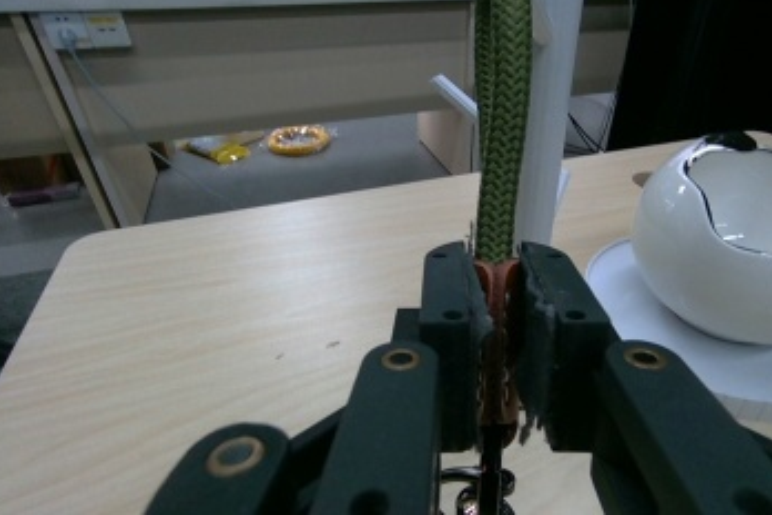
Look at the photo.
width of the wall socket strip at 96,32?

8.6 cm

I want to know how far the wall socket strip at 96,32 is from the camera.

117.4 cm

